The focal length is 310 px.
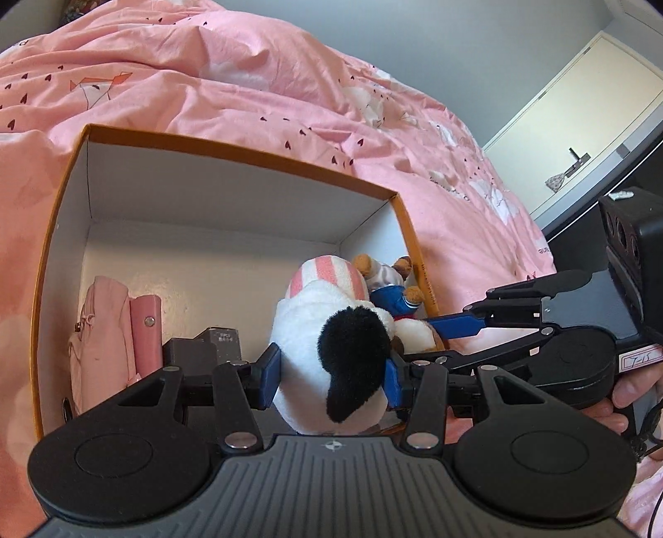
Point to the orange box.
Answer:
[245, 147]

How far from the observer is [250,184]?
0.858 ft

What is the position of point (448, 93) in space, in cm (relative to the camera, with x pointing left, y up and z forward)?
(-86.1, 137.1, 190.3)

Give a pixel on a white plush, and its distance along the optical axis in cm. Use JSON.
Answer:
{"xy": [332, 331], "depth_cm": 13.0}

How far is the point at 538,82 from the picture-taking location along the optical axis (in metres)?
1.735

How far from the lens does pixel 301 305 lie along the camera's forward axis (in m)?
0.153

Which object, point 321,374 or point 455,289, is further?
point 455,289

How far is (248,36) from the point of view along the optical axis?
1.473ft

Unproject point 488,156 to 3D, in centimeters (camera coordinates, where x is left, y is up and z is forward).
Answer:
(-134.9, 104.0, 229.4)

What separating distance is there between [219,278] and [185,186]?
0.097 metres

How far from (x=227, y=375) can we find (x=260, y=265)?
0.240 meters

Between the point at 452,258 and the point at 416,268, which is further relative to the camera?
the point at 452,258

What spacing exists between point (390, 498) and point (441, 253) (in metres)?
0.372

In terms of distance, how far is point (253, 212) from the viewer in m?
0.300

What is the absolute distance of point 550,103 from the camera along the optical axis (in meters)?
1.731

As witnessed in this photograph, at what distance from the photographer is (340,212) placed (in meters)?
0.332

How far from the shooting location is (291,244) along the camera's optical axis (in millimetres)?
359

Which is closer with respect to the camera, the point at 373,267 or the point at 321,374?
the point at 321,374

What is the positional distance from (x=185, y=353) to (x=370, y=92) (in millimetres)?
774
